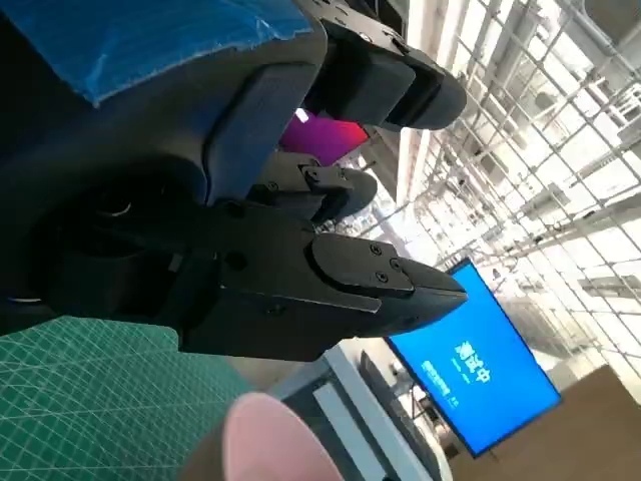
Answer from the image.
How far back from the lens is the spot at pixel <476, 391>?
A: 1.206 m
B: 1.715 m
A: 1.206 m
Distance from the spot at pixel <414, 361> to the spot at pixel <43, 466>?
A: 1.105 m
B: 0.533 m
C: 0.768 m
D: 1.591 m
A: 1.105 m
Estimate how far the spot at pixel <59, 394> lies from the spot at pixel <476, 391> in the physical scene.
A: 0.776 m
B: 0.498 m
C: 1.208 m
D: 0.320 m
C: 1.208 m
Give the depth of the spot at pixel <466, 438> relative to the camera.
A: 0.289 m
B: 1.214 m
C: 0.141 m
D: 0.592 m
B: 1.214 m
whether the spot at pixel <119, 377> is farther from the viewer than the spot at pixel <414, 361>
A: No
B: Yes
A: No
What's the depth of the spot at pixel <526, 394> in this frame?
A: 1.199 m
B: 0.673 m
A: 1.199 m
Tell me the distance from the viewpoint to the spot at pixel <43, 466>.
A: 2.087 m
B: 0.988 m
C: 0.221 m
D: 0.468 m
C: 0.221 m
